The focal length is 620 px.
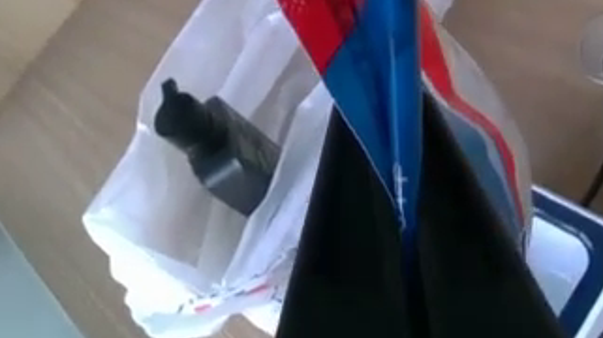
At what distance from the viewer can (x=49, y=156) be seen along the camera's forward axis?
626 millimetres

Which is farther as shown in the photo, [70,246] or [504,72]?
[70,246]

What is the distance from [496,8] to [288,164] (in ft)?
0.658

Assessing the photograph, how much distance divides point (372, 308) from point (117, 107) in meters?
0.565

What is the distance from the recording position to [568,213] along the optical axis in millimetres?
305

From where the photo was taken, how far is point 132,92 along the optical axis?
0.605m

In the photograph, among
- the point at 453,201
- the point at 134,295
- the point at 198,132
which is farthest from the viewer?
the point at 134,295

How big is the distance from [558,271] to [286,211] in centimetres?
16.6

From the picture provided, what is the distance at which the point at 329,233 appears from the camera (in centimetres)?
8.7

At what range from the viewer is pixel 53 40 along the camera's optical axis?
28.20 inches

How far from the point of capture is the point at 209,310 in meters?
0.424

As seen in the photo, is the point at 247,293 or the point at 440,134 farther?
the point at 247,293

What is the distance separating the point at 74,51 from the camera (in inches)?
27.02

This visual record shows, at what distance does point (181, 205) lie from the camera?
499 millimetres

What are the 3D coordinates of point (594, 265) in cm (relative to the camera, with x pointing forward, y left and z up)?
(30.2, -14.5, -4.8)

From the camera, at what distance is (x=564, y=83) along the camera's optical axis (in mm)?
400

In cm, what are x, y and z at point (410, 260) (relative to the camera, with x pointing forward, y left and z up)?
(8.5, -1.5, -1.2)

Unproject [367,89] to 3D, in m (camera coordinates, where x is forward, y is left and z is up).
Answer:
(0.090, -0.010, 0.012)

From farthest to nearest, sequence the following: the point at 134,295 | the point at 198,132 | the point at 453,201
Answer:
the point at 134,295
the point at 198,132
the point at 453,201

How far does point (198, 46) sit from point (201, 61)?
1.4cm

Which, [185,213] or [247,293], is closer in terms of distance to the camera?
[247,293]

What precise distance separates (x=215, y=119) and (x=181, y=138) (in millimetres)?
25

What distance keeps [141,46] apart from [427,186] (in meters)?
0.584
